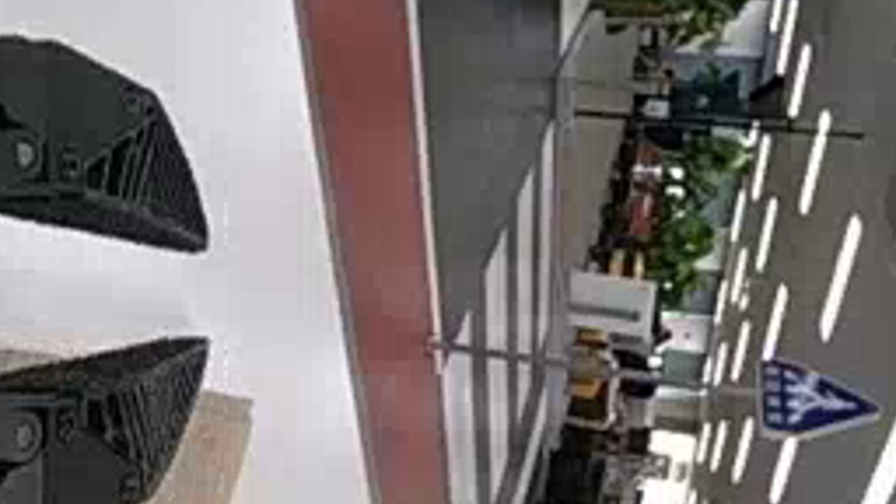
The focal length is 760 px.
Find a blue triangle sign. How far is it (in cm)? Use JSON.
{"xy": [817, 400], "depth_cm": 320.5}
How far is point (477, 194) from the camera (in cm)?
443.7
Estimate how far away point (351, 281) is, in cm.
287.3
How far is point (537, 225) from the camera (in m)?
6.312
